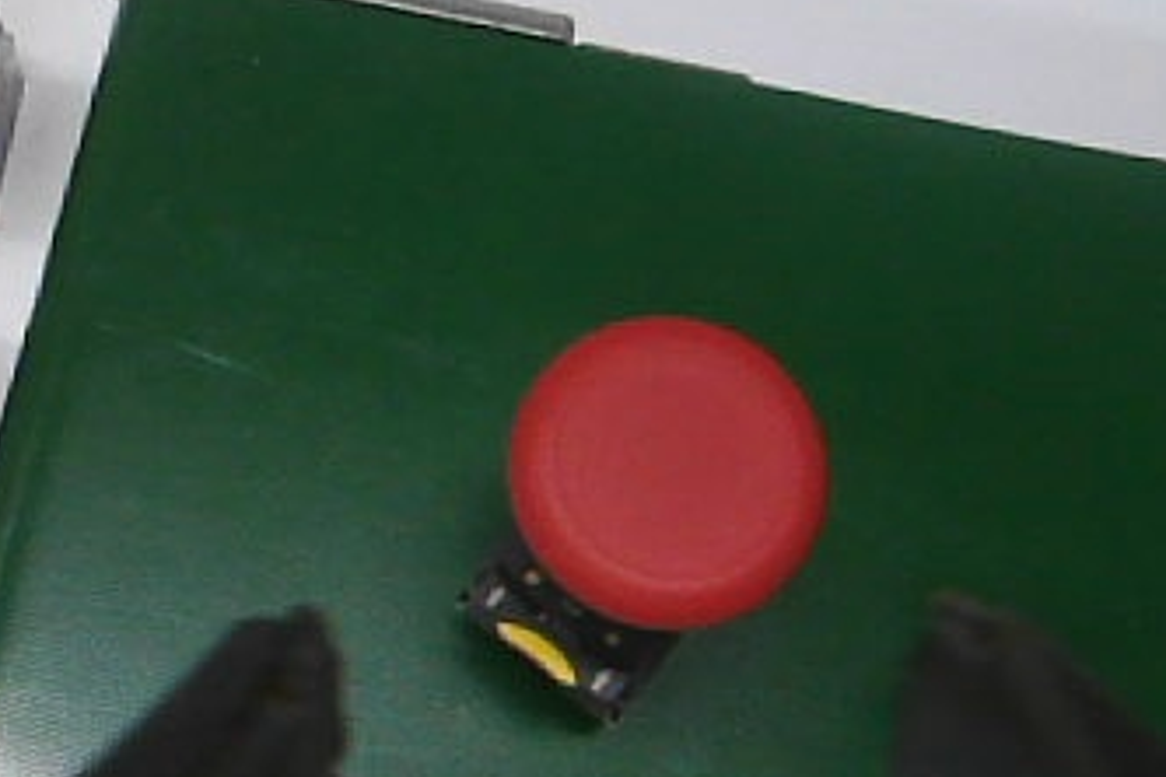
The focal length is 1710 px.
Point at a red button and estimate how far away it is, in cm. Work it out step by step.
Position in the image: (667, 460)
Edges: (557, 359), (780, 582)
Size in pixels = √((780 − 557)² + (582 − 359)²) = 315 px
Physical size ≈ 4.1 cm
Distance = focal length × physical size ÷ size in pixels = 1710 × 4.1 ÷ 315 = 22.3 cm
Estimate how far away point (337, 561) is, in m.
0.268
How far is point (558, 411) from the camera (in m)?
0.225
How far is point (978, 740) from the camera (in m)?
0.105
